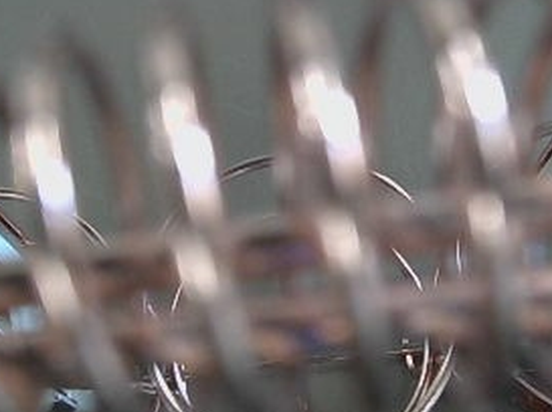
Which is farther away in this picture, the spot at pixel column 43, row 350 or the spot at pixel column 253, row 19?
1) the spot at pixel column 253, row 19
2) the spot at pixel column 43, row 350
1
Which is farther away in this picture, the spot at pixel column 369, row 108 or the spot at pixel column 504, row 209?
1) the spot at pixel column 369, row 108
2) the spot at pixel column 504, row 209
1
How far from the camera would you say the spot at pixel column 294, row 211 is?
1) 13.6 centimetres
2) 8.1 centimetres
1
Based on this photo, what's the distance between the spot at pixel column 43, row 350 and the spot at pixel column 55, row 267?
1.2 centimetres.
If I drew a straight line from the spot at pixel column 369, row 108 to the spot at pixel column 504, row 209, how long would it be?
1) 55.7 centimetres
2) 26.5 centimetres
2
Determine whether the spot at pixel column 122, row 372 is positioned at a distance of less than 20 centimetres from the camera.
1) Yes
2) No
1
